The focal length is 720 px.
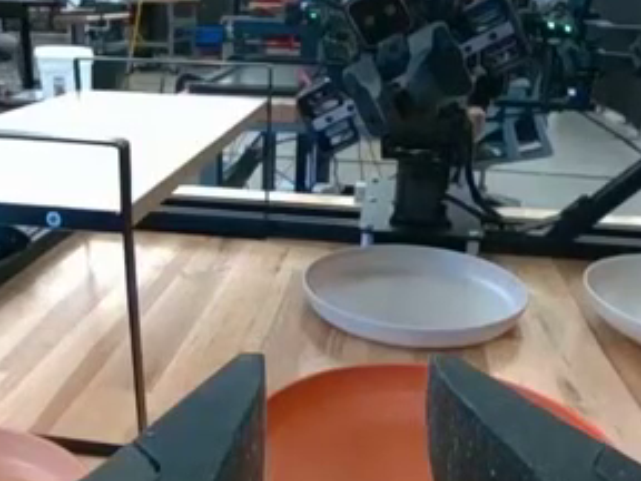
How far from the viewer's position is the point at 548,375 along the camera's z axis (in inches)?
20.15

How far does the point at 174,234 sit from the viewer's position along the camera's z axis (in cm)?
77.4

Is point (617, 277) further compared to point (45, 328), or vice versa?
point (617, 277)

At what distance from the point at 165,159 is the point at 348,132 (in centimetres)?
20.5

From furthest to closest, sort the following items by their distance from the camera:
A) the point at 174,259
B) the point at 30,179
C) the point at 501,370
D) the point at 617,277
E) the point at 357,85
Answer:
the point at 174,259 > the point at 617,277 > the point at 357,85 > the point at 501,370 > the point at 30,179

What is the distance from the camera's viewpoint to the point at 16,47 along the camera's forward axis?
513.9 cm

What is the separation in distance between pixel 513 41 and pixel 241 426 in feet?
1.80

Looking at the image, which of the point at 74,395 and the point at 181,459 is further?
the point at 74,395

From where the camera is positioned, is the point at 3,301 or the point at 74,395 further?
the point at 3,301

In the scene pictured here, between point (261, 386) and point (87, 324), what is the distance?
49.5 cm

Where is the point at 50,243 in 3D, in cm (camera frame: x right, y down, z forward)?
(-27.4, 0.4, 71.9)

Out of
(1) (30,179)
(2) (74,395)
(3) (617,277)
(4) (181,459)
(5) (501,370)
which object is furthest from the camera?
(3) (617,277)

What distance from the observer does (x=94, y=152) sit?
0.46 metres

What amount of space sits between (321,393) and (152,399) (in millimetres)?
111

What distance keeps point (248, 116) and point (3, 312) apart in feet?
0.85

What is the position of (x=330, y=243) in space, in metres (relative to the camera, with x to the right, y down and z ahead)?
(0.010, 0.004, 0.771)

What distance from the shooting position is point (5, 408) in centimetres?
43.8

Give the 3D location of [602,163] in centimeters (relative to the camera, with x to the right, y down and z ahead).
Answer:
(180.8, -49.1, 472.8)

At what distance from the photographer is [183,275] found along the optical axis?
2.190 ft

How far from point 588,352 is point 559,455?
507mm

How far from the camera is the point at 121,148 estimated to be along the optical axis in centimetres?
33.3

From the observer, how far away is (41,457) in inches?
14.77

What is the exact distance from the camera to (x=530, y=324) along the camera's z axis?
1.949ft
